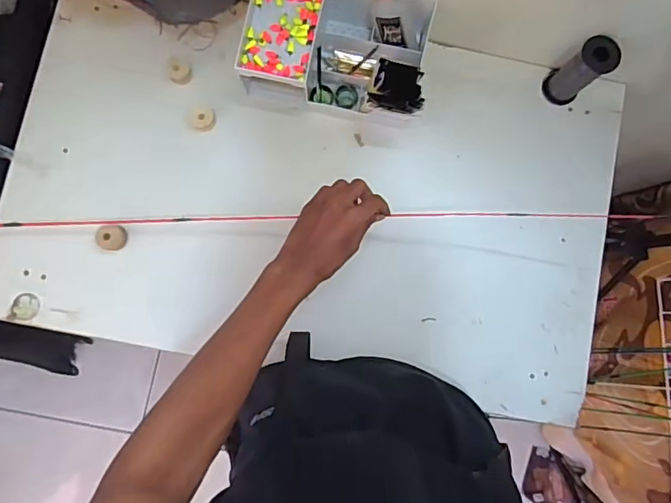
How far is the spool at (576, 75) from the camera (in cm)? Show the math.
Edges: (544, 98), (617, 43)
Physical size ≈ 12.2 cm
Size in pixels = √((617 − 544)² + (98 − 43)²) = 91 px
Focal length ≈ 510 px
Distance from the camera = focal length × physical size / size in pixels = 510 × 12.2 / 91 = 68.4 cm
